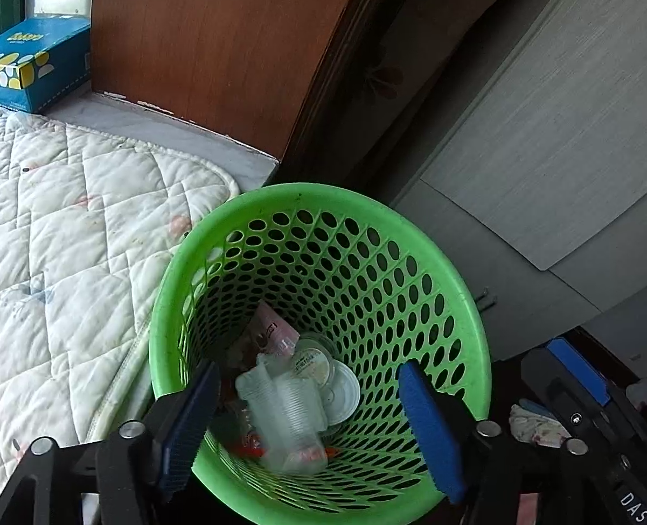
Input: Less than 10 centimeters from the camera: is that where the spot at pixel (70, 339) is? Write 1 for yes and 0 for no.
Output: 0
Input: does the spot at pixel (191, 97) sit further than 50 centimeters away from the lens
Write 1 for yes and 0 for no.
Output: 0
Input: Is the gap between the camera and the spot at pixel (75, 158) smaller than 17 centimeters? Write 1 for yes and 0 for no.
Output: 0
Input: Can you tell how far the spot at pixel (83, 105) is from the camera? Use a full sentence.
Output: The spot at pixel (83, 105) is at a depth of 31.4 centimeters.
Input: How far back from the lens is the spot at pixel (92, 520)? Use a full sentence.
Output: From the lens, the spot at pixel (92, 520) is about 13.4 centimeters away.
Input: Looking at this photo, is the spot at pixel (287, 387) or the spot at pixel (347, 32) farther from where the picture was taken? Use a full sentence.
Output: Of the spot at pixel (287, 387) and the spot at pixel (347, 32), the one farther from the camera is the spot at pixel (287, 387).
